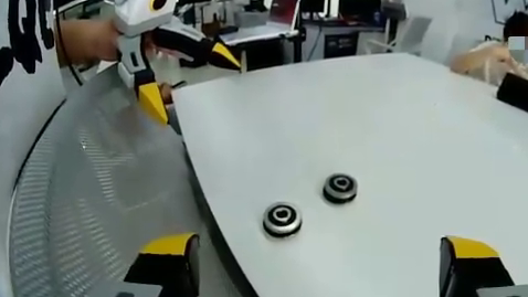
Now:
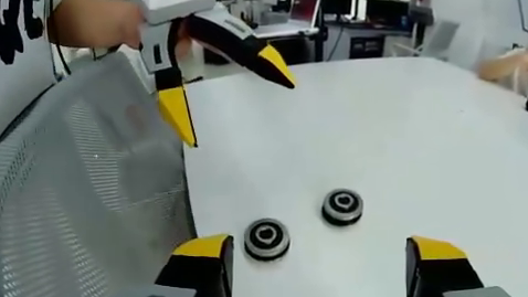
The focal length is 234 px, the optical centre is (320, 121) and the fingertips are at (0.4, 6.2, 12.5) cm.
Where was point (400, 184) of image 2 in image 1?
[387, 168]
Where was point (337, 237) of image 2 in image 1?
[339, 214]
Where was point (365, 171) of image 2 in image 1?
[355, 158]
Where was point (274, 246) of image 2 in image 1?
[289, 224]
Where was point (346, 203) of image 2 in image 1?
[343, 185]
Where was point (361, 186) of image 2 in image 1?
[353, 170]
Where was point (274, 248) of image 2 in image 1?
[289, 226]
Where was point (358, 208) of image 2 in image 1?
[353, 188]
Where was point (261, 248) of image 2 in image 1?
[278, 226]
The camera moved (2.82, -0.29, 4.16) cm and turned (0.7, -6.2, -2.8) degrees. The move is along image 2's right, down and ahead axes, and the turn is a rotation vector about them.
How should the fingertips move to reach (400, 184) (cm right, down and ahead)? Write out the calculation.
Same point in image 1: (387, 168)
Lens distortion: too large to triangulate
Depth ~ 28.6 cm
Right of the camera ~ 10.4 cm
Down from the camera ~ 8.3 cm
Offset = (right, down, depth) - fingertips = (10.4, 8.3, 28.6) - (0.4, 6.2, 12.5) = (10.0, 2.1, 16.1) cm
Between the fingers? no
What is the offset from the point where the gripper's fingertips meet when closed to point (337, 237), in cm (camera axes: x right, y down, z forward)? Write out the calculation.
Same point in image 1: (339, 214)
Lens distortion: noticeable, but triangulation still works here
Corrected for the turn = (339, 214) rotated by (-0.7, 6.2, 2.8) degrees = (360, 220)
Parallax in x = 360 - 337 = 23 px
Pixels from centre = 360 - 320 = 40 px
Depth = (focal length * move right - pixels from centre * move ahead) / parallax = (234 * 2.82 - 40 * 4.16) / 23 = (659.88 - 166.4) / 23 = 493.48 / 23 = 21.5 cm
Right of the camera ~ 1.7 cm
Down from the camera ~ 11.7 cm
Offset = (right, down, depth) - fingertips = (1.7, 11.7, 21.5) - (0.4, 6.2, 12.5) = (1.3, 5.5, 9.0) cm
Between the fingers? no
